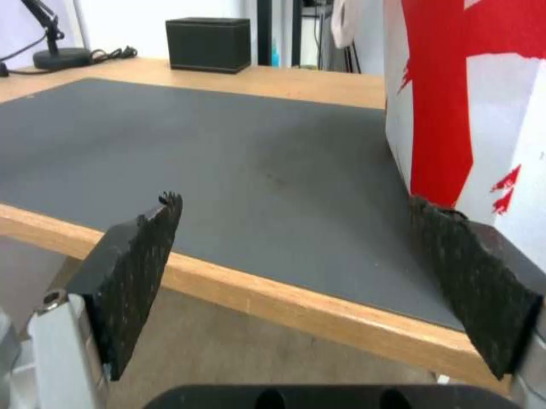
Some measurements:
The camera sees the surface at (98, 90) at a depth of 60 centimeters.
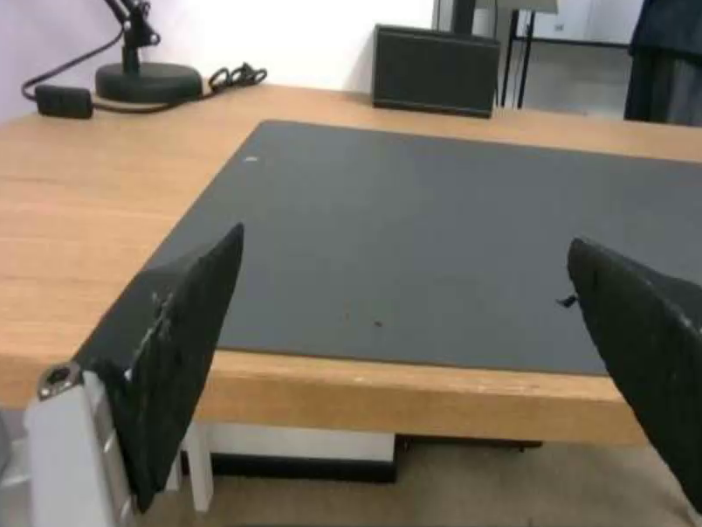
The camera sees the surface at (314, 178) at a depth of 41 centimeters.
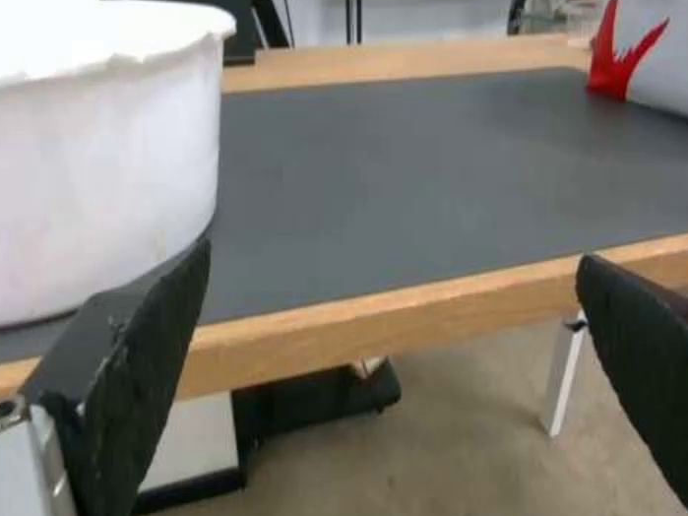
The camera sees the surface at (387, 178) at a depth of 38 centimeters.
